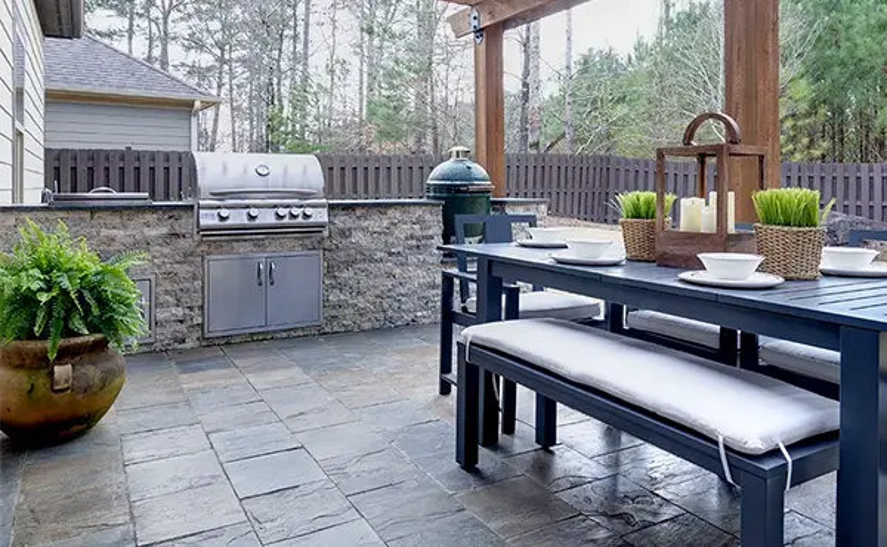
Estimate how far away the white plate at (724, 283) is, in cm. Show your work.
Opposite edges: (678, 278), (784, 281)
Actual span: about 29.4 cm
Span in pixels = sqrt((784 - 678)^2 + (281 - 278)^2) = 106 px
Focal length: about 700 px
Distance from the camera = focal length * actual span / span in pixels = 700 * 29.4 / 106 = 194.2 cm
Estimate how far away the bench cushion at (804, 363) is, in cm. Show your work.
Opposite edges: (759, 348), (839, 369)
Actual span: about 27.8 cm
Span in pixels = sqrt((839 - 759)^2 + (369 - 348)^2) = 83 px
Distance from the camera = focal length * actual span / span in pixels = 700 * 27.8 / 83 = 234.5 cm
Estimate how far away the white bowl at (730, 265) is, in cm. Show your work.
Opposite edges: (697, 257), (763, 258)
Actual span: about 18.3 cm
Span in pixels = sqrt((763 - 697)^2 + (258 - 257)^2) = 66 px
Distance from the camera = focal length * actual span / span in pixels = 700 * 18.3 / 66 = 194.1 cm
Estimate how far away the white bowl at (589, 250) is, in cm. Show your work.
Opposite edges: (566, 241), (613, 242)
Actual span: about 16.7 cm
Span in pixels = sqrt((613 - 566)^2 + (242 - 241)^2) = 47 px
Distance from the camera = focal length * actual span / span in pixels = 700 * 16.7 / 47 = 248.7 cm
